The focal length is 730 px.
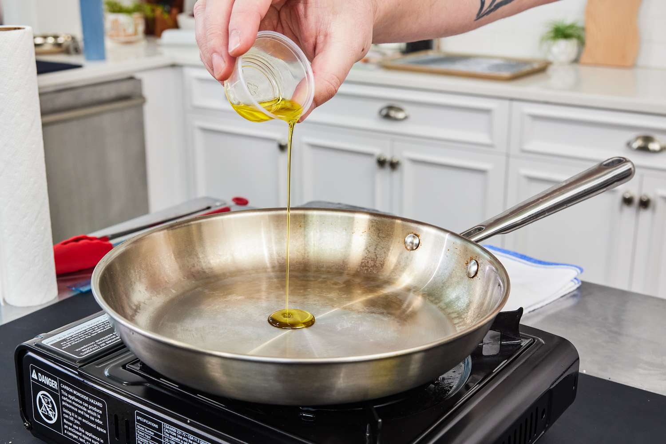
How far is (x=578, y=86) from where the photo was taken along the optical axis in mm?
2021

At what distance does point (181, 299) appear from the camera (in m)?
0.78

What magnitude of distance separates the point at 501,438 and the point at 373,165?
1779mm

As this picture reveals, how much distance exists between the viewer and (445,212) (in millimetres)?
2260

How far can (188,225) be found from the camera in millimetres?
825

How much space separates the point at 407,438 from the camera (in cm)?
56

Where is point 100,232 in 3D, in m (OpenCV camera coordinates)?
(-0.37, 0.02, 1.17)

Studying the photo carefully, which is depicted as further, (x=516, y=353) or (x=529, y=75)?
(x=529, y=75)

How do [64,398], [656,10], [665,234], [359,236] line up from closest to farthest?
1. [64,398]
2. [359,236]
3. [665,234]
4. [656,10]

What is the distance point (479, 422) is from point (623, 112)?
150 cm

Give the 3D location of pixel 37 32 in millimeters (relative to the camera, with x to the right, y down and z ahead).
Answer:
(-1153, -740, 2846)

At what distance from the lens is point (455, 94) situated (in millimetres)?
2111

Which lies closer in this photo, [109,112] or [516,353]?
[516,353]

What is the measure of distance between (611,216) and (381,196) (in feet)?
2.34

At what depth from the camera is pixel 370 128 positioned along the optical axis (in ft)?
7.52

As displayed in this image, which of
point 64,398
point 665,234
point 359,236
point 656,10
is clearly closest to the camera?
point 64,398

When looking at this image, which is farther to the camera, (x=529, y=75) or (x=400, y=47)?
(x=400, y=47)

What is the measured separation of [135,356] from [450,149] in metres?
1.62

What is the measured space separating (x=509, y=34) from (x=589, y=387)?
2.07 meters

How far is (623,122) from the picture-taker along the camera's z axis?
1.87 metres

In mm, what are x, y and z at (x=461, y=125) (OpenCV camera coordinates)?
(375, -281, 2133)

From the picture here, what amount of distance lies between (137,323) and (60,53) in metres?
2.23

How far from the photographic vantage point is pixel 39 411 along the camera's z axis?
0.68m
